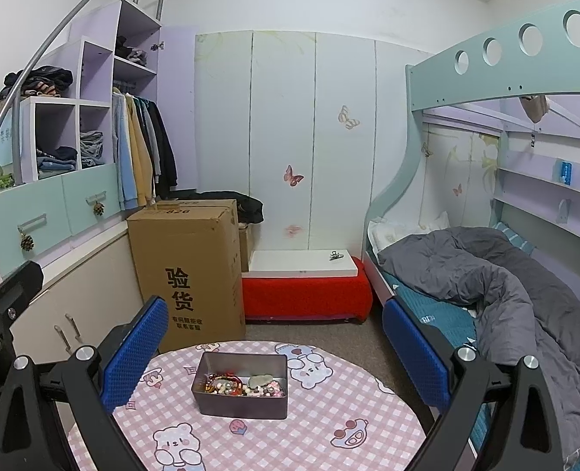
### Give me the depth of the grey duvet near x=492, y=283.
a. 0.86 metres b. 0.41 metres
a

### Is it more than 0.7 metres from the camera to pixel x=251, y=321?
a. No b. Yes
b

### Which object, pixel x=269, y=145 or the tall cardboard box near x=189, y=270, has more distance to the camera?
a. the tall cardboard box near x=189, y=270 b. pixel x=269, y=145
b

### Compare the red low bench near x=306, y=292 with pixel x=350, y=370: which one is closer to the camera?
a. pixel x=350, y=370 b. the red low bench near x=306, y=292
a

### For my depth test, please say which of pixel x=97, y=247 and pixel x=220, y=71 is the farther object.
a. pixel x=97, y=247 b. pixel x=220, y=71
b

### Estimate how far the tall cardboard box near x=189, y=270 lies from the grey duvet near x=492, y=283 in the physical scene.
a. 0.58 metres b. 1.28 metres c. 0.26 metres d. 2.81 metres
b

### How far is pixel x=195, y=286 from where the picture was taken?
a. 2.28 metres b. 1.09 metres
b

